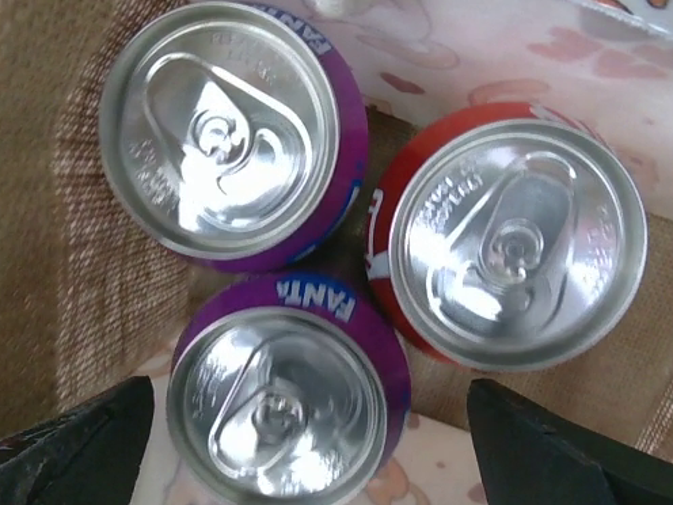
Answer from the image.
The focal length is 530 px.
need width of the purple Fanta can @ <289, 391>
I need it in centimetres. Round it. About 6 centimetres.
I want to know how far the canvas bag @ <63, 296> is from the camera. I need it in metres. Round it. About 0.12 metres.
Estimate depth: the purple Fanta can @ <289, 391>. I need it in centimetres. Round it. About 12 centimetres.
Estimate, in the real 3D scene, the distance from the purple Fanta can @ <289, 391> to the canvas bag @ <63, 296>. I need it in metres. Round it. About 0.06 metres.
